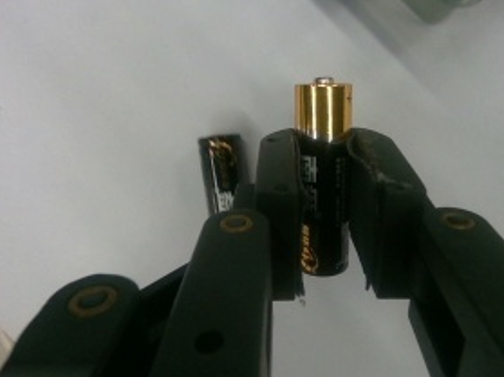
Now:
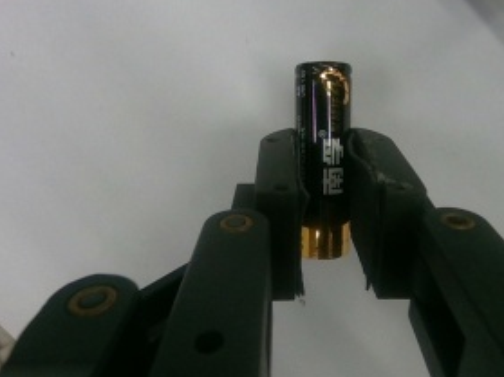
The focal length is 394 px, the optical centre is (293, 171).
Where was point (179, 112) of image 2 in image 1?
[136, 149]
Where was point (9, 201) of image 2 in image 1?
[6, 228]
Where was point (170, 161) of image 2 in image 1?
[131, 191]
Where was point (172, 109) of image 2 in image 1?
[130, 147]
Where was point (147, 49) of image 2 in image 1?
[106, 97]
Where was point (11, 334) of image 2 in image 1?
[13, 338]
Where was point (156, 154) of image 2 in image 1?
[119, 185]
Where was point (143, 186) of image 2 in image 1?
[110, 213]
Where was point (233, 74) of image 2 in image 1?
[178, 115]
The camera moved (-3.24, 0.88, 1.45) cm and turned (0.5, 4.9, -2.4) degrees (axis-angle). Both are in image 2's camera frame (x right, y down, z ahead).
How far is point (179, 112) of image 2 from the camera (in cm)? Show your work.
Match in image 1: (136, 149)
Lens distortion: small
Corrected for the turn = (136, 149) rotated by (-0.5, -4.9, 2.4) degrees = (97, 144)
Parallax in x = 97 − 179 = -82 px
Pixels from centre = 97 − 293 = -196 px
Depth = (focal length × move right − pixels from centre × move ahead) / parallax = (394 × (-3.24) − (-196) × 1.45) / (-82) = (-1276.56 − (-284.2)) / (-82) = -992.36 / (-82) = 12.1 cm
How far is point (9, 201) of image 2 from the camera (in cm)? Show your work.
Match in image 1: (6, 228)
Lens distortion: small
Corrected for the turn = (6, 228) rotated by (-0.5, -4.9, 2.4) degrees = (-52, 222)
Parallax in x = -52 − 9 = -61 px
Pixels from centre = -52 − 293 = -345 px
Depth = (focal length × move right − pixels from centre × move ahead) / parallax = (394 × (-3.24) − (-345) × 1.45) / (-61) = (-1276.56 − (-500.25)) / (-61) = -776.31 / (-61) = 12.7 cm
